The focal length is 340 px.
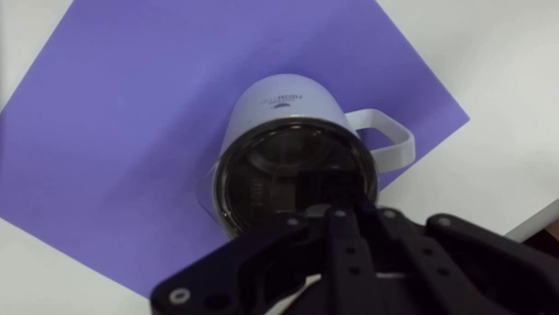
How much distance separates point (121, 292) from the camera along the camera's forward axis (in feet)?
1.104

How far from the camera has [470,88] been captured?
10.11 inches

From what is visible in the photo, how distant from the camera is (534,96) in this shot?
261 mm

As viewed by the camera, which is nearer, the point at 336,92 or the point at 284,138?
the point at 284,138

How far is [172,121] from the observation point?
0.261 metres

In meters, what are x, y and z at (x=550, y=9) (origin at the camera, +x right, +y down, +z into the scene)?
(0.188, -0.102, 0.236)

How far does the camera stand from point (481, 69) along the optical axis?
0.824ft

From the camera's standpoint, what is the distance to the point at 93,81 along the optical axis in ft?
0.810

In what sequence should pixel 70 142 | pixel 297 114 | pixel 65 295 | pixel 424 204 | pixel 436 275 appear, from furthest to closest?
1. pixel 65 295
2. pixel 424 204
3. pixel 70 142
4. pixel 297 114
5. pixel 436 275

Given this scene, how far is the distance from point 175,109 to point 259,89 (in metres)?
0.075

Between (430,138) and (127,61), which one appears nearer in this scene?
(127,61)

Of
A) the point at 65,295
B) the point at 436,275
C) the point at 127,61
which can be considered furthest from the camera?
the point at 65,295

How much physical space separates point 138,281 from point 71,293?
0.227ft

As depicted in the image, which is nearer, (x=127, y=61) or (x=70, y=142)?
(x=127, y=61)

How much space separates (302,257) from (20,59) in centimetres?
24.7

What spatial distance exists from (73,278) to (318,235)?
0.309 meters

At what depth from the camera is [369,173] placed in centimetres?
16.9

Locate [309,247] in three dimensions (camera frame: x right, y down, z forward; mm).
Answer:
(11, 32, 121)

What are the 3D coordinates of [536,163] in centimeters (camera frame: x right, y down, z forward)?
(21.7, 0.5, 28.5)

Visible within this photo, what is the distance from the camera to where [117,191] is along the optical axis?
286 millimetres

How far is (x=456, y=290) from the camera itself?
0.079 meters

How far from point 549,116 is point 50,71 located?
1.242ft

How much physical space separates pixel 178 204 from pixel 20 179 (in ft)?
0.421
